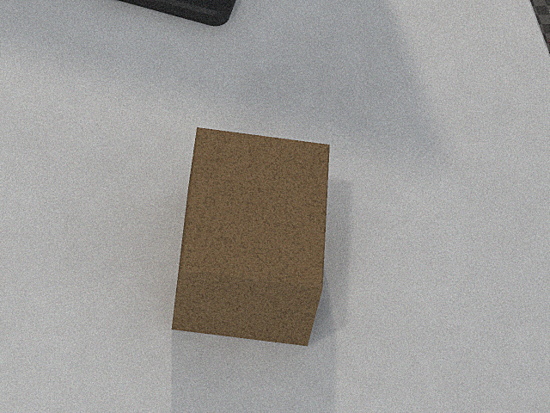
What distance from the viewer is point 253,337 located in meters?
0.775

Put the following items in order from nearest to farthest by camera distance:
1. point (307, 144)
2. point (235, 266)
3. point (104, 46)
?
point (235, 266) → point (307, 144) → point (104, 46)

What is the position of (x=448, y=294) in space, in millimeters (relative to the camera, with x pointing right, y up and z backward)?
(86, -44, -809)

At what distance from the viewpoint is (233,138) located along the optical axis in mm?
788

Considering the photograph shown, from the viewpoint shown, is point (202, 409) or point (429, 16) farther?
point (429, 16)

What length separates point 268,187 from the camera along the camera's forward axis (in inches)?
30.41

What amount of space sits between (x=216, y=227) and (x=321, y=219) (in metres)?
0.050

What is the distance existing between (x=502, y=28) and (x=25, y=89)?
0.896 feet

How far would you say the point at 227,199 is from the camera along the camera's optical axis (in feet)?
2.509

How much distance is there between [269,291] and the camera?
2.444 ft

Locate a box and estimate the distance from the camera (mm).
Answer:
(253,237), 753 mm

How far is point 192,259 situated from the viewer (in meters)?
0.740

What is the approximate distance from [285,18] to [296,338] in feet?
0.714

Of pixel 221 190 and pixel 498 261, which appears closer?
pixel 221 190

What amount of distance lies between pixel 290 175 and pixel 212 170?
37mm

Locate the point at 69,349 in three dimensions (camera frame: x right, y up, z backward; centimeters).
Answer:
(-9.6, -6.6, -76.0)

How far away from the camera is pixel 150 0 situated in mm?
895

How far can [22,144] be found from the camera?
83.2 centimetres
